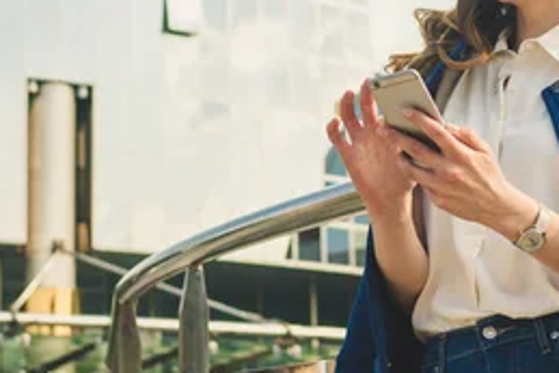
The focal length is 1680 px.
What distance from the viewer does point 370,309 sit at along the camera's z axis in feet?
8.41

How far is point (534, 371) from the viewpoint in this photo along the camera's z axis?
2.28m

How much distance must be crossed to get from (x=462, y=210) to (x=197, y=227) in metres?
32.5

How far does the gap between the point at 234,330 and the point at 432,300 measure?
96.0 ft

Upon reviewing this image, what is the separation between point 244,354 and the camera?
30.5 m

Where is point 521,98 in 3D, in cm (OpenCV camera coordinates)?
(37, -14, 255)

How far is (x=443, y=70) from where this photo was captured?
2.69 m

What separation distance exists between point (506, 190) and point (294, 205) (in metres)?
1.18

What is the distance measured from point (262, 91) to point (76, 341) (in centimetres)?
711

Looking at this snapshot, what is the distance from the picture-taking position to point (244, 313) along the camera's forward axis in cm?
3392

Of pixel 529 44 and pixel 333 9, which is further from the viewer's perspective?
pixel 333 9

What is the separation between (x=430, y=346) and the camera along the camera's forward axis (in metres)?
2.45

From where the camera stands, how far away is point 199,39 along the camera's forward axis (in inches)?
1366

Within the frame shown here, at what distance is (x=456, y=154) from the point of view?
87.3 inches

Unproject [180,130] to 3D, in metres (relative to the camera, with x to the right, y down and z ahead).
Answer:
(-1.98, -1.13, 33.96)

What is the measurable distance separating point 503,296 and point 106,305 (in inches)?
1260

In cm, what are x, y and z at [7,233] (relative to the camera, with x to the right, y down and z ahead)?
(-511, 89, 3231)

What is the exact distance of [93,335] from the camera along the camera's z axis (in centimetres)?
3180

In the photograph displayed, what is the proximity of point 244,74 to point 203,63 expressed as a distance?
3.17ft

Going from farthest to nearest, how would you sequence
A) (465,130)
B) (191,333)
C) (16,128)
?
(16,128) → (191,333) → (465,130)

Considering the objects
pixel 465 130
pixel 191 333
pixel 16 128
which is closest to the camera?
pixel 465 130

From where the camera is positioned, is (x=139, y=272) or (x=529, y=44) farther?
(x=139, y=272)

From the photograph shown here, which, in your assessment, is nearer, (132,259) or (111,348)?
(111,348)
